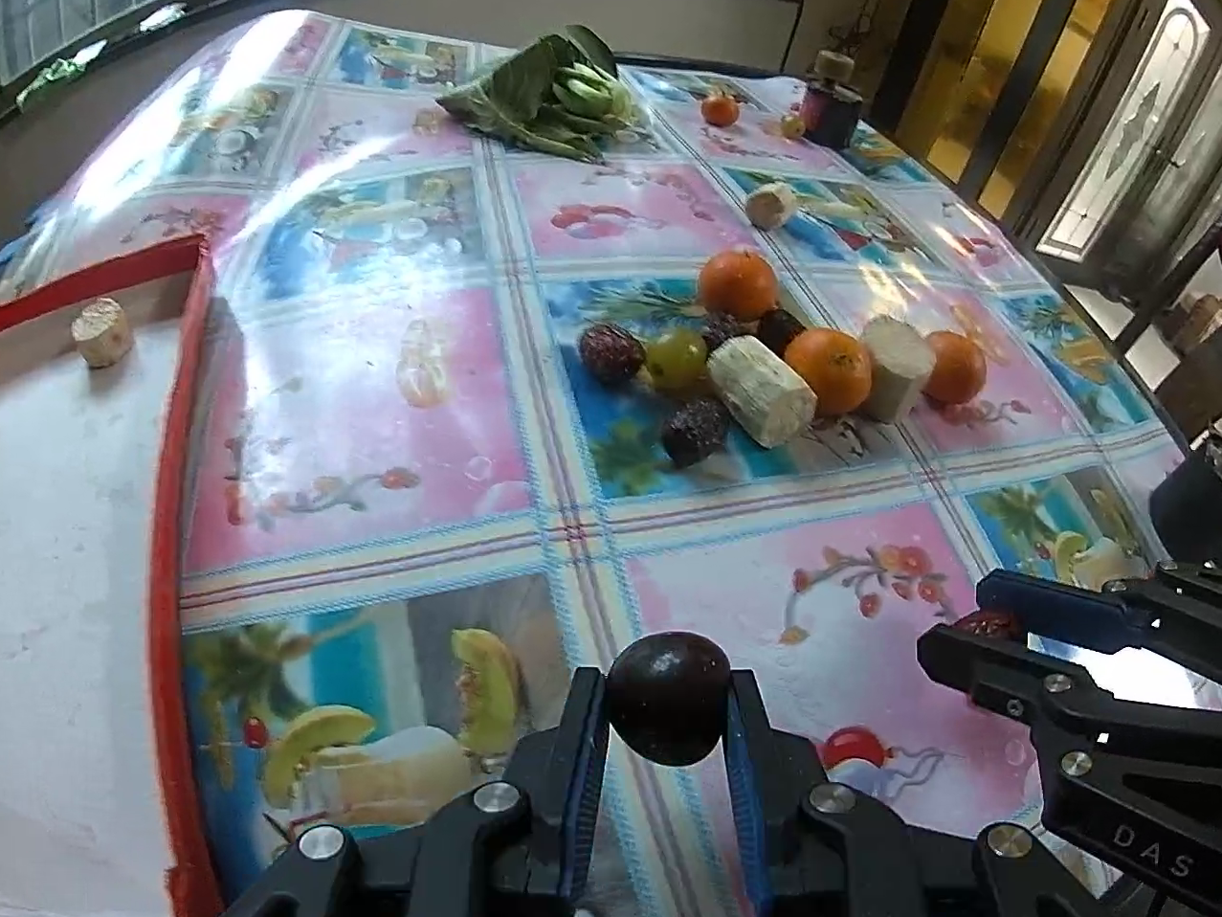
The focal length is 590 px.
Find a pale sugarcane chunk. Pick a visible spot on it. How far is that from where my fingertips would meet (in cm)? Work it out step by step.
Where the fingertips would meet: at (663, 686), depth: about 13.1 cm
Pale sugarcane chunk: at (758, 385), depth: about 20.3 cm
Forward = object depth - fingertip depth = 20.3 - 13.1 = 7.2 cm
Right of the fingertips: about 3.3 cm
Down from the fingertips: about -8.7 cm
Total distance = sqrt(forward^2 + right^2 + down^2) = sqrt(7.2^2 + 3.3^2 + (-8.7)^2) = 11.8 cm
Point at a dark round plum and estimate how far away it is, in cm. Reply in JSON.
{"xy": [668, 682], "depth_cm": 11.0}
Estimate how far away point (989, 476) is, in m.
0.238
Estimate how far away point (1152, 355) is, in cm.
194.1
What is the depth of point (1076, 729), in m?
0.103
